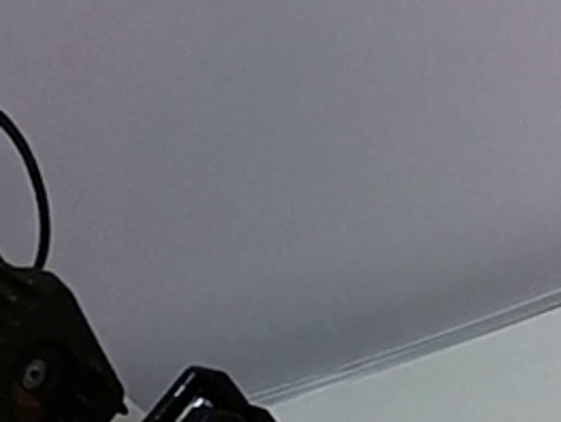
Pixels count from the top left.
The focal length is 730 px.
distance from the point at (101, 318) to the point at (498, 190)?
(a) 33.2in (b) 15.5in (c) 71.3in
(b)

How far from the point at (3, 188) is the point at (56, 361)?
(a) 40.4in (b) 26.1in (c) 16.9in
(c)

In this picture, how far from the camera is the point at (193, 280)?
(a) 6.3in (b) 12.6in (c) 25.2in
(c)

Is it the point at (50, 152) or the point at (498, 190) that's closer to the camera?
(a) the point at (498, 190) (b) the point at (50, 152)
(b)

